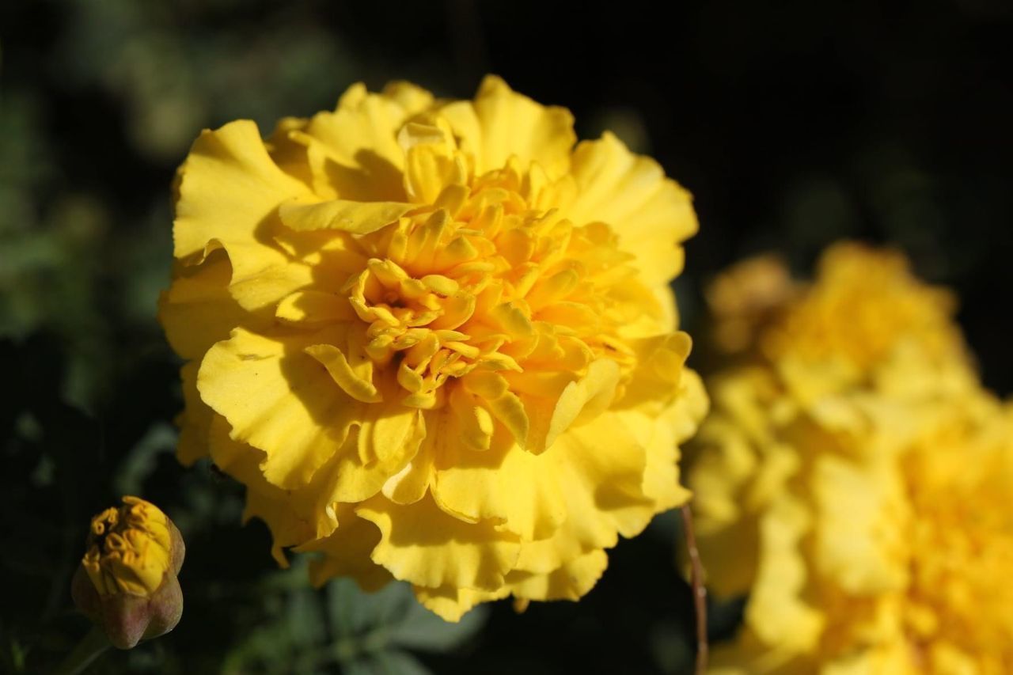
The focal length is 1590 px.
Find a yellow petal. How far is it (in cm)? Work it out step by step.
Location: (278, 401)
Endpoints: (220, 343), (331, 456)
Size in the image = √((331 - 220)² + (456 - 343)²) = 158 px
True size ≈ 1.6 cm
Distance = focal length · true size / size in the image = 1590 · 1.6 / 158 = 16.1 cm
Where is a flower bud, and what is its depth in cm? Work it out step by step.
Location: (132, 574)
Endpoints: (127, 649), (136, 497)
Size in the image = √((136 - 127)² + (649 - 497)²) = 152 px
True size ≈ 1.4 cm
Distance = focal length · true size / size in the image = 1590 · 1.4 / 152 = 14.6 cm
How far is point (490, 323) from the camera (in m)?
0.17
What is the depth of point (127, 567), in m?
0.15
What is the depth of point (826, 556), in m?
0.22
